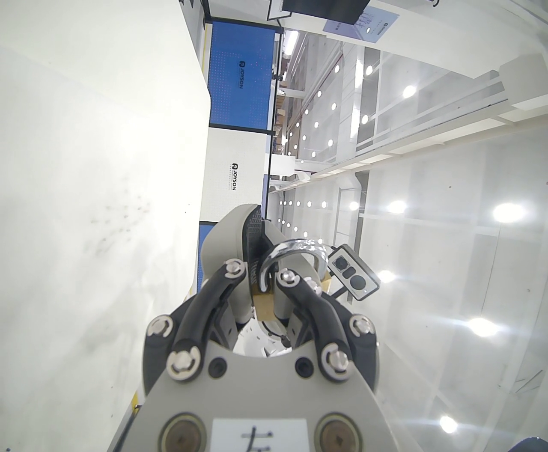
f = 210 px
point (328, 16) or point (466, 111) farther away = Point (466, 111)
depth at point (379, 262) = 5.23 meters
more distant: point (304, 257) or point (424, 310) = Point (424, 310)
closer one (point (465, 298), point (237, 146)) = Point (237, 146)
estimated 3D distance, point (328, 16) to point (237, 146) = 1.72 meters
